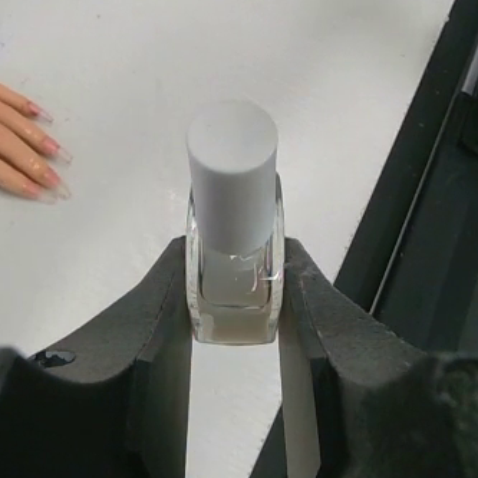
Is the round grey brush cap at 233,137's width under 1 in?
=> Yes
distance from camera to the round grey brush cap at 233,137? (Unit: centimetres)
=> I'd estimate 9.3 cm.
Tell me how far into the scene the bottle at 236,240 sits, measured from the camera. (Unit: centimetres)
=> Looks like 10.5 cm.
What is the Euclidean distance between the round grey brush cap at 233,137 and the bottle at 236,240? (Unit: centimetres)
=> Close to 2.2 cm.
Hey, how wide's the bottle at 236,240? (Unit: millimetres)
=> Close to 20 mm.
